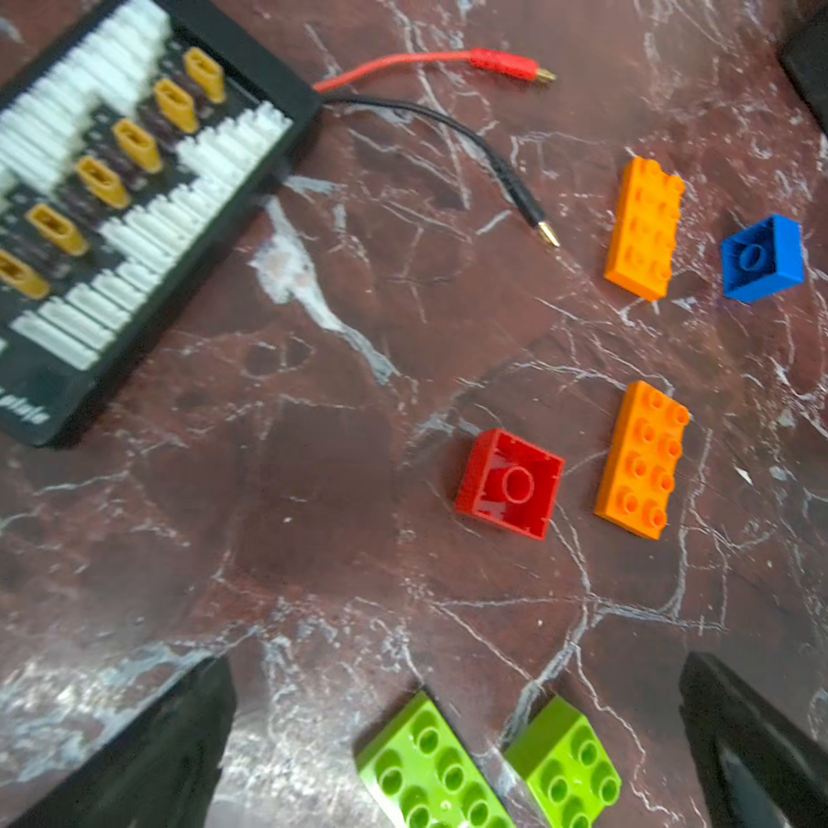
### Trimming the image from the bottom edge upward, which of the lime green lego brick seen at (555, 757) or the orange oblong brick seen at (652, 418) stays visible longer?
the orange oblong brick

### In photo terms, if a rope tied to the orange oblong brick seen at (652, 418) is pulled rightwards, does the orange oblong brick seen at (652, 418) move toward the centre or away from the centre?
away from the centre

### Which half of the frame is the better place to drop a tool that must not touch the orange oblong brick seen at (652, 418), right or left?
left

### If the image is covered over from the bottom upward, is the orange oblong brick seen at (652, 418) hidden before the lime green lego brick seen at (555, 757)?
no

